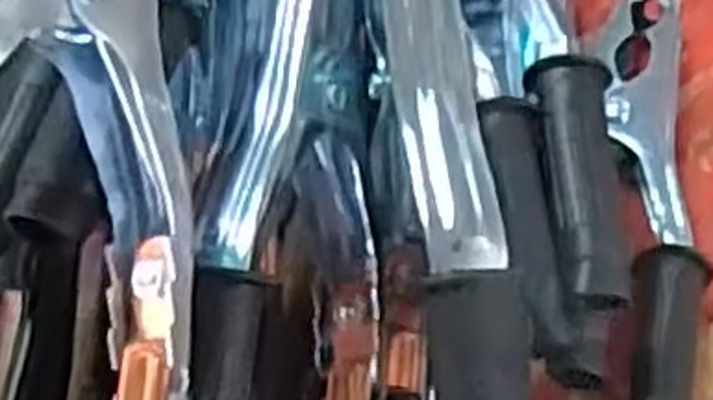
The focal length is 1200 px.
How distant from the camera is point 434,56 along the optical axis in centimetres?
26.9

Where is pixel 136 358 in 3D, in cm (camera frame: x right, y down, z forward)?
(-4.2, 3.0, 23.4)

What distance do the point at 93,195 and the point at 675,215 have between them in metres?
0.165

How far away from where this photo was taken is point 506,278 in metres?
0.257

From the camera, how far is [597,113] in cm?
29.5

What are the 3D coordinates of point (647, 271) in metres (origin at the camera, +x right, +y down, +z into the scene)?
(0.080, 0.020, 0.330)

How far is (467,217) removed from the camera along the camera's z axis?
10.22 inches

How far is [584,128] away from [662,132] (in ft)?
0.196

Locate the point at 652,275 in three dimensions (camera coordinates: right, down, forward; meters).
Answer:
(0.082, 0.021, 0.328)

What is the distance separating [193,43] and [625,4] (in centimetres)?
15.4

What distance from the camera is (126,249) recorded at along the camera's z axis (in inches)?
9.58

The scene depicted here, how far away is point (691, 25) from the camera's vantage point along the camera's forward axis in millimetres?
379

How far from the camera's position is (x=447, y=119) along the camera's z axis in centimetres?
26.6

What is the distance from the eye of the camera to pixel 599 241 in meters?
0.283

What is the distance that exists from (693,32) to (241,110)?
0.576 feet

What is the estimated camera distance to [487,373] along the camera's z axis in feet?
0.834

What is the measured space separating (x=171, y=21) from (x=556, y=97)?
9.5 centimetres

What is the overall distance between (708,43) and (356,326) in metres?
0.157
